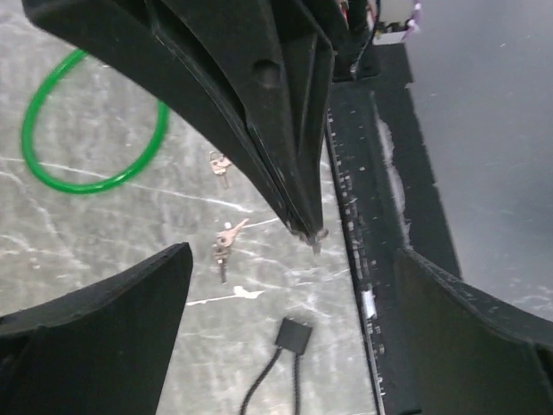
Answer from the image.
Q1. please estimate depth for the spot at pixel (99, 223)
A1. 48.3 cm

Q2. Depth reading at the spot at pixel (528, 56)?
A2. 50.9 cm

Q3. camera to the spot at pixel (500, 244) distance pls
A3. 43.4 cm

Q4. The spot at pixel (287, 297) nearer to the lens than the spot at pixel (310, 77)?
A4. no

Q5. Depth reading at the spot at pixel (395, 249)?
A5. 44.3 cm

Q6. Judging from the image, how far is the spot at pixel (310, 77) from the spot at pixel (528, 56)?
A6. 52.6 cm

Q7. What distance is the spot at pixel (81, 216) from the camera at?
A7. 48.7 cm

